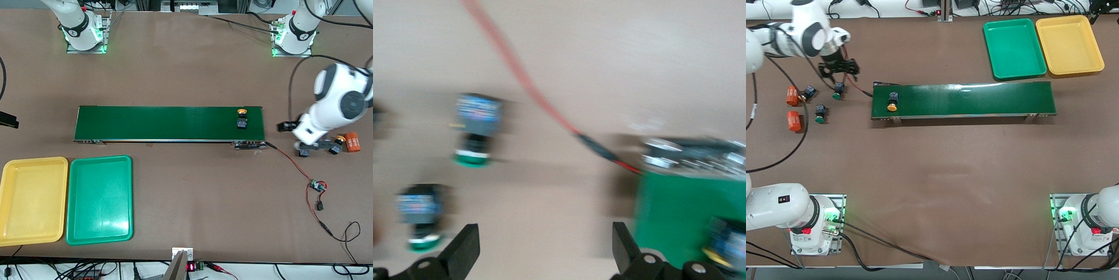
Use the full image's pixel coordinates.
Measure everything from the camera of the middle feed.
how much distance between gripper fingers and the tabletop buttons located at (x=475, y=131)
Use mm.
133 mm from the fingertips.

